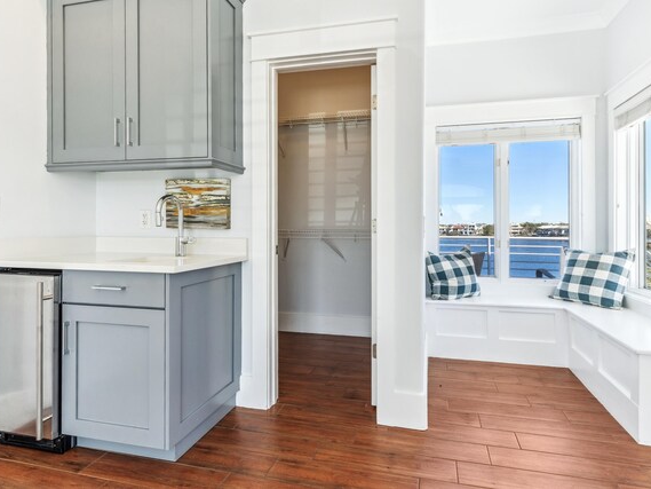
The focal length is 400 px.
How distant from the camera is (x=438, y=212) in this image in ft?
12.1

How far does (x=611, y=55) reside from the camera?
10.3ft

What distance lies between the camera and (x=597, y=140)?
3277 millimetres

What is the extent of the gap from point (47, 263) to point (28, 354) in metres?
0.42

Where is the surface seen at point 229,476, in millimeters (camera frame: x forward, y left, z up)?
(1677, 402, -974)

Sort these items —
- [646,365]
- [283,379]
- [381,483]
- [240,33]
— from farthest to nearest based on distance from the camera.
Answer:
[283,379], [240,33], [646,365], [381,483]

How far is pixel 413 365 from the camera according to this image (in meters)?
2.07

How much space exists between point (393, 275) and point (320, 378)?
1.09 m

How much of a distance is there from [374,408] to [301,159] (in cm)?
249

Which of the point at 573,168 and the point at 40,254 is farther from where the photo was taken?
the point at 573,168

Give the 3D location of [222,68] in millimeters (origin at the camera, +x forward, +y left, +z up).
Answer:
(2153, 553, 948)

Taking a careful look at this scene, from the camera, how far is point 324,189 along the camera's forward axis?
3884mm

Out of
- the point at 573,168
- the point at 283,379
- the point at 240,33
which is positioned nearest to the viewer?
the point at 240,33

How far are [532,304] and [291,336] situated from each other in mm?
2155

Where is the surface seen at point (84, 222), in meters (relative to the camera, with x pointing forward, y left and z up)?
(2.51, 1.50, 0.14)

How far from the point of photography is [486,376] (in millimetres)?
2801

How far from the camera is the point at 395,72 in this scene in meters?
2.05

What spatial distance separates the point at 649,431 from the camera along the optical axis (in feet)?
6.23

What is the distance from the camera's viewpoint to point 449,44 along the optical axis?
3.56 meters

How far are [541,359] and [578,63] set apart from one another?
96.8 inches

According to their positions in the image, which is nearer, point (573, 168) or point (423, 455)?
point (423, 455)

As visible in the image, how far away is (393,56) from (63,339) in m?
2.11

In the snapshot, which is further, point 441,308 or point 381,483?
point 441,308
